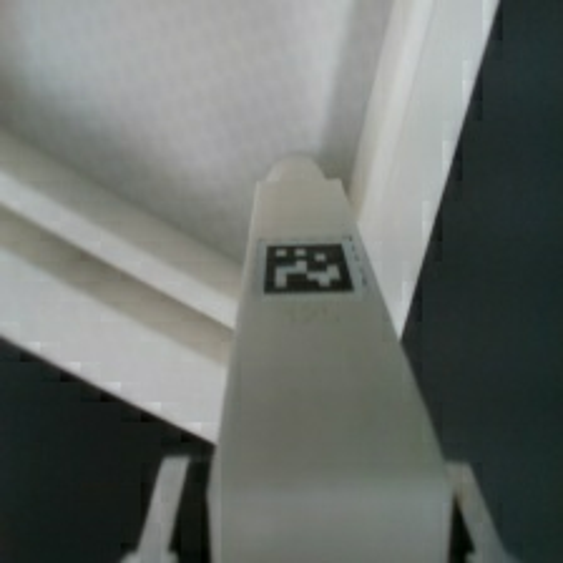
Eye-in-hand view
Question: I'd like the distance from the camera to the point at (290,169).
Answer: Around 0.165m.

Question: Quick one: depth of the point at (272,139)?
Answer: Roughly 0.171m from the viewpoint.

Question: Estimate the distance between the camera and the point at (456,330).
Answer: 0.192m or so.

Question: what depth is the point at (222,162) at
Answer: Its depth is about 0.173m.

Question: Where along the depth axis is the point at (154,383), counting from the camera?
Answer: Roughly 0.161m from the viewpoint.

Question: Depth estimate for the point at (461,194), please.
Answer: It's roughly 0.179m from the lens.

